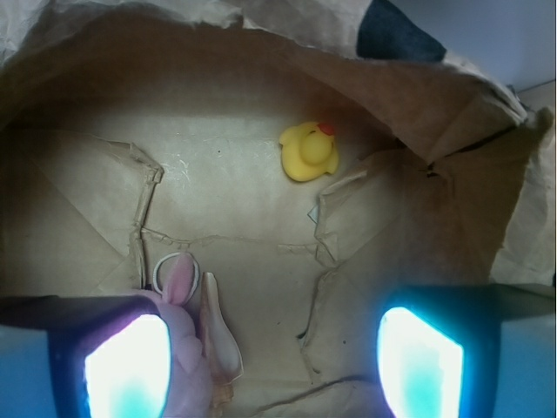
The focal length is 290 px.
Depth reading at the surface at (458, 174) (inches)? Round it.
Its depth is about 4 in.
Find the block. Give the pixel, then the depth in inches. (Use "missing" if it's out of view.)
missing
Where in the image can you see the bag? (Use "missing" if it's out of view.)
(262, 252)
